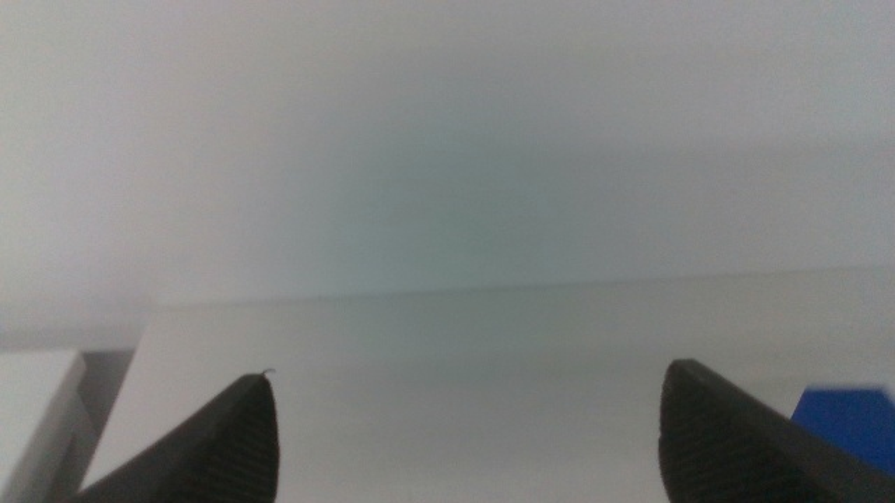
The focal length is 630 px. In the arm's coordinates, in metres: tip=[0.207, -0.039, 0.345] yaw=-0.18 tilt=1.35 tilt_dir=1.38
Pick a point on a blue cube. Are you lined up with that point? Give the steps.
Blue cube: pixel (846, 418)
Where the gripper would land, going straight down: below the picture
Error right in the picture ≈ 0.235 m
Error up in the picture ≈ 0.165 m
Picture right, in the arm's axes = (cos(yaw), sin(yaw)) = (cos(-0.18), sin(-0.18)) = (0.984, -0.179)
Picture up, in the arm's axes = (-sin(yaw), cos(yaw)) = (0.179, 0.984)
Move = error right * picture right + error up * picture up = 0.235 * (0.984, -0.179) + 0.165 * (0.179, 0.984) = (0.261, 0.120) m
New position = tip + move = (0.207, -0.039) + (0.261, 0.120) = (0.468, 0.081) m
Distance to move = sqrt(0.261^2 + 0.120^2) = 0.287 m
Lined up (within 0.02 m)? 0.287 >= 0.02, so no
